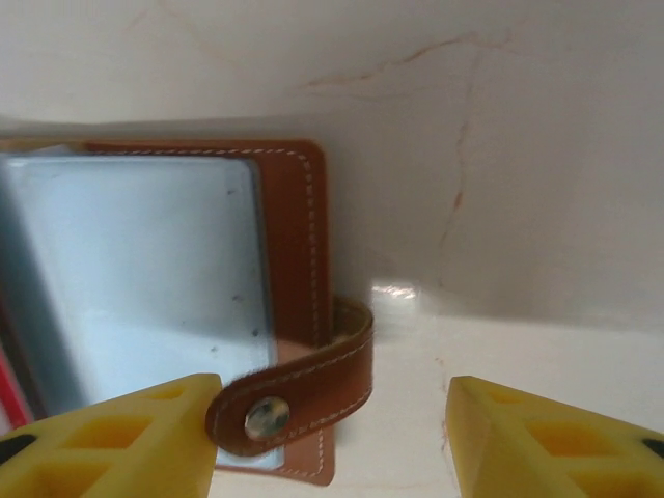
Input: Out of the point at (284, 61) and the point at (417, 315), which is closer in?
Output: The point at (284, 61)
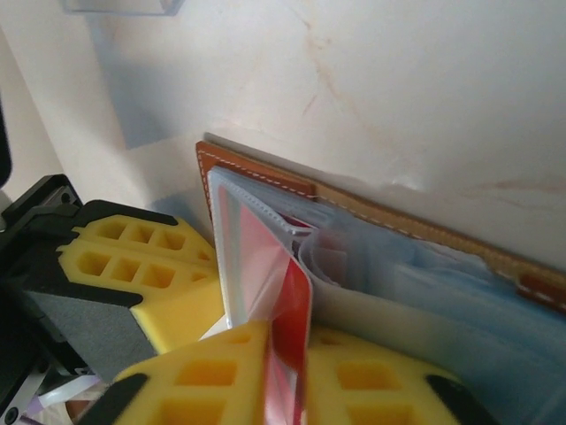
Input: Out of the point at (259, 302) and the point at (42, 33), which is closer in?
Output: The point at (259, 302)
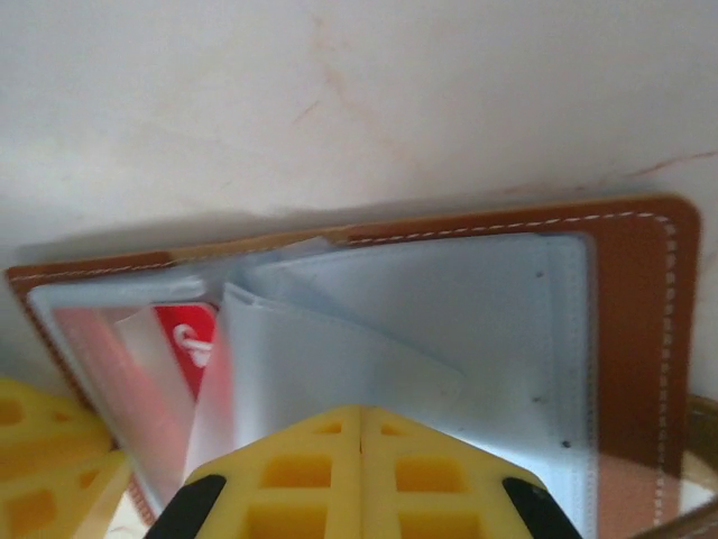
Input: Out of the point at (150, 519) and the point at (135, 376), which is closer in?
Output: The point at (135, 376)
